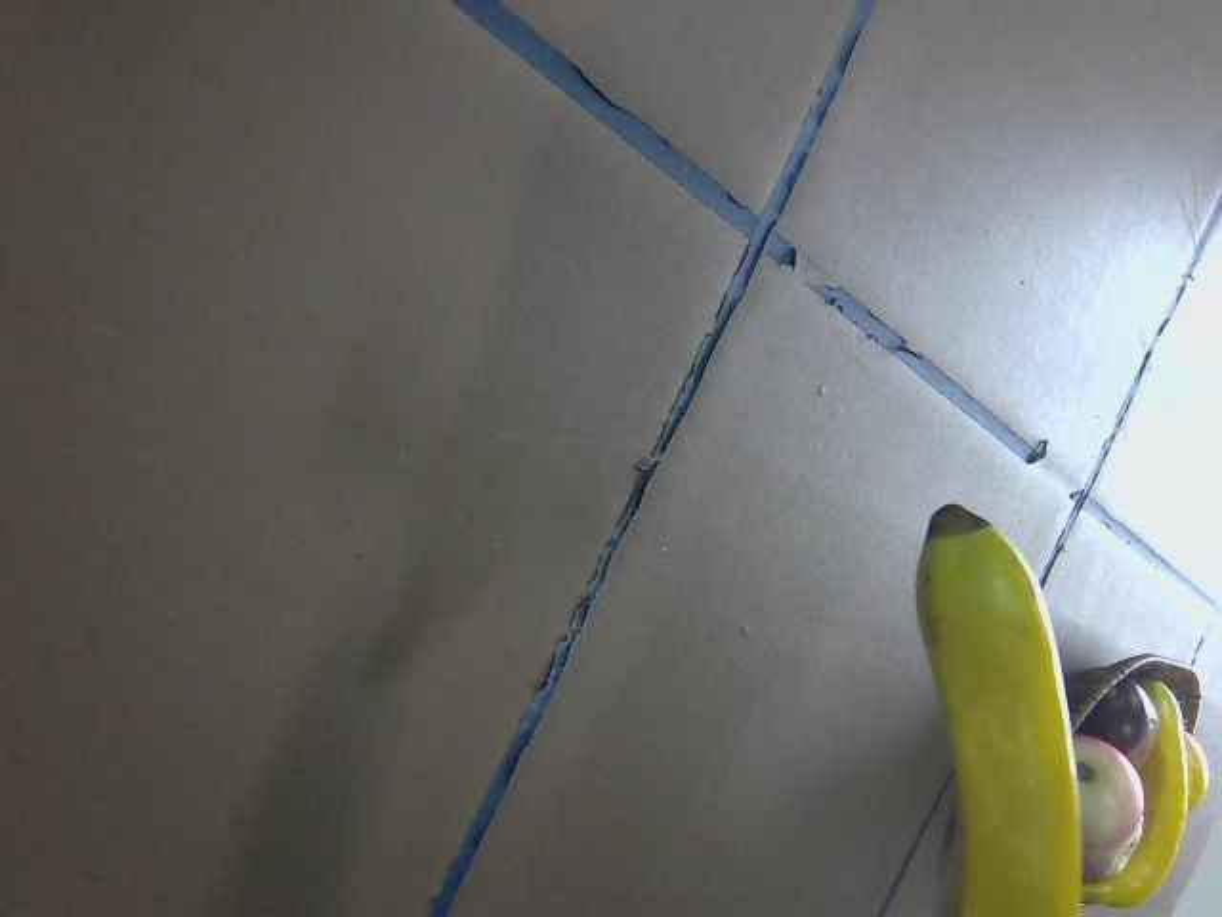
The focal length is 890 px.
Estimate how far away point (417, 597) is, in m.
0.327
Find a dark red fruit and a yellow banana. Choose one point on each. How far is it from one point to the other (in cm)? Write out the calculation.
Dark red fruit: pixel (1121, 717), depth ≈ 66.2 cm
Yellow banana: pixel (986, 629), depth ≈ 21.7 cm
Gap in the image plane ≈ 32.6 cm
Depth gap = 66.2 − 21.7 = 44.5 cm
Total distance = √(gap in the image plane² + depth gap²) = √(32.6² + 44.5²) = 55.2 cm
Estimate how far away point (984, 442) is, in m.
0.531
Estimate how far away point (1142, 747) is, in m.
0.681
